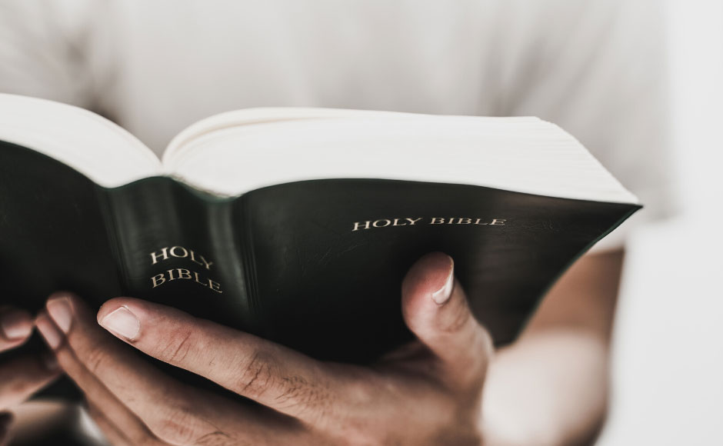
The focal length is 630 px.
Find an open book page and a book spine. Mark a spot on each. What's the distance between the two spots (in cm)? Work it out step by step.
Open book page: at (387, 151), depth ≈ 17.1 cm
Book spine: at (179, 249), depth ≈ 18.5 cm
Gap in the image plane ≈ 6.7 cm
Depth gap = 18.5 - 17.1 = 1.4 cm
Distance = √(gap in the image plane² + depth gap²) = √(6.7² + 1.4²) = 6.8 cm
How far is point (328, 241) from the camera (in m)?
0.193
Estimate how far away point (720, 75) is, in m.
0.277
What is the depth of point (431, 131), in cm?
16.9
